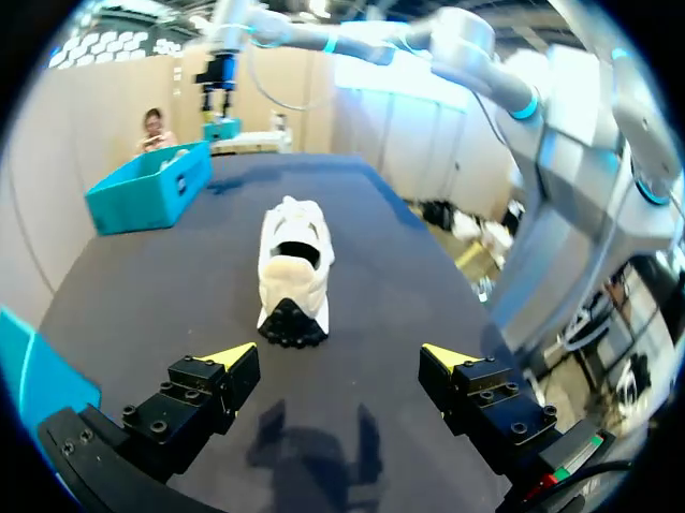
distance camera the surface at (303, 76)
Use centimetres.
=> 163.4cm
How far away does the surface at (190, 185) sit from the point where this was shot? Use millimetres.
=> 524mm
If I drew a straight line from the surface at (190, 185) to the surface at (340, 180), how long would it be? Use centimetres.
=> 48.8cm
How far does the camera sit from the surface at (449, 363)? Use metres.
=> 0.081m
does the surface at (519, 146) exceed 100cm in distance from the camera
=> No
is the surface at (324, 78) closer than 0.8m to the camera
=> No
